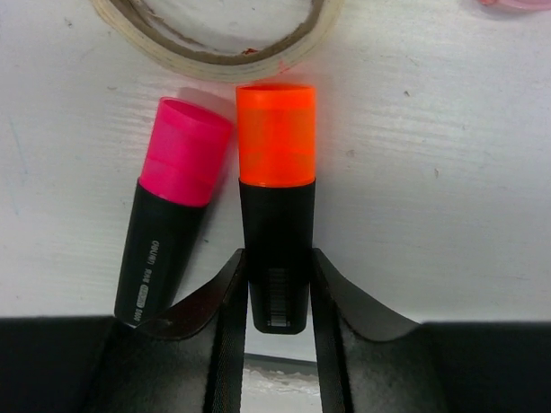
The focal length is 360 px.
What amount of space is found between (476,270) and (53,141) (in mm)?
179

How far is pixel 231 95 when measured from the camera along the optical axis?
125 millimetres

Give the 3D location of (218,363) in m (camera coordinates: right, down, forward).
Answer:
(-0.011, 0.030, 0.066)

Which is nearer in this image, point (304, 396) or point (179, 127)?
point (179, 127)

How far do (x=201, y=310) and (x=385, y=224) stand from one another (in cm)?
8.4

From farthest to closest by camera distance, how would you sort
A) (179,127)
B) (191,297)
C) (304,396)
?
(304,396), (179,127), (191,297)

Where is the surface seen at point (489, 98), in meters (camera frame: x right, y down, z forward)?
(0.072, -0.037, 0.117)

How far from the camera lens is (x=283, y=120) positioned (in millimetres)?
108

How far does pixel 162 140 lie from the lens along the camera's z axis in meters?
0.12

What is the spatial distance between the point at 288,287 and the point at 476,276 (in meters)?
0.08

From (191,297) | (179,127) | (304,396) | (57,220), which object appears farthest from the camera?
(304,396)

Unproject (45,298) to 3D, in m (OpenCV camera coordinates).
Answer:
(-0.112, 0.045, 0.173)

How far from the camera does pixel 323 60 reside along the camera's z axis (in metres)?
0.12

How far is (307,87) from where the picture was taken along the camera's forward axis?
11.1cm

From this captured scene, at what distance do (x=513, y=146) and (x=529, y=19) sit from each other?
4.1 centimetres

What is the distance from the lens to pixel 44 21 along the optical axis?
0.12 metres

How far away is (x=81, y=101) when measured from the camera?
0.13 metres

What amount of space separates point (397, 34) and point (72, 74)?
11.3 cm

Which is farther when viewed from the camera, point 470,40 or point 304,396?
point 304,396

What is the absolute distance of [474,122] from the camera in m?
0.12

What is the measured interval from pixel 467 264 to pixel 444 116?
0.06 meters

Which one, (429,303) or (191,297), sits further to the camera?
(429,303)

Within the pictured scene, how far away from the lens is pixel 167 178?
0.12 m
